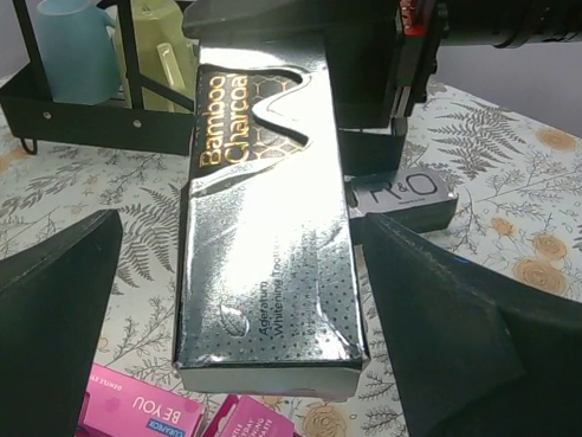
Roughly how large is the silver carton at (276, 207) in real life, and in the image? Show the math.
Real size: about 11.6 cm
Opposite edges: (267, 394), (285, 41)
Apparent size = sqrt((285 - 267)^2 + (394 - 41)^2) = 353 px
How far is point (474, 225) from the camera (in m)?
0.42
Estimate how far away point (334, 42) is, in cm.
17.5
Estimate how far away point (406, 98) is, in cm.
20.3
